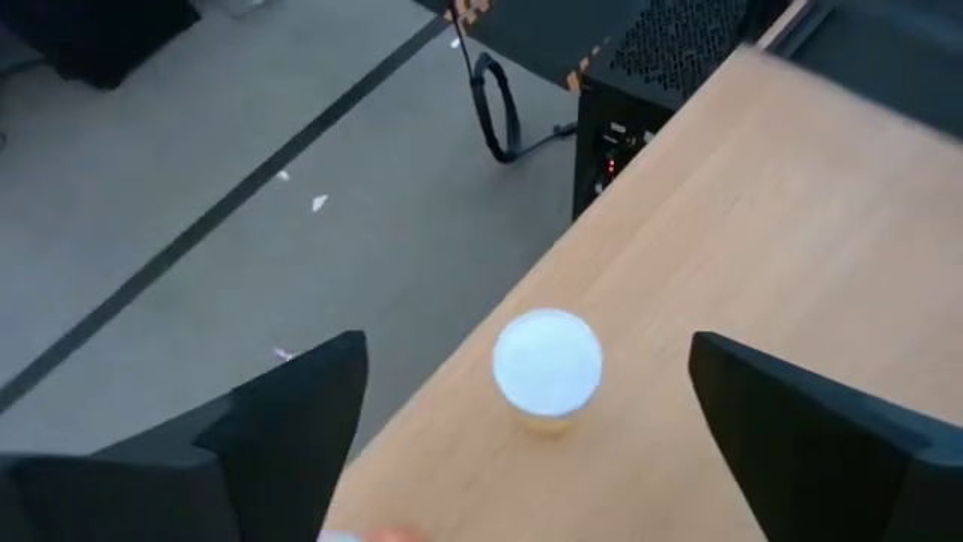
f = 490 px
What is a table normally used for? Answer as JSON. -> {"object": "table", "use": "holding things on a flat, raised surface"}
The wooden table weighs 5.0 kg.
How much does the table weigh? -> 5.0 kg
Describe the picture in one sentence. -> Two dark gripper fingers point toward a small container with a round white top on a light wooden table, with a grey floor, a dark stripe and black equipment beyond.
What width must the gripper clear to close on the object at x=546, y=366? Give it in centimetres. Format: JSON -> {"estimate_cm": 2.6}
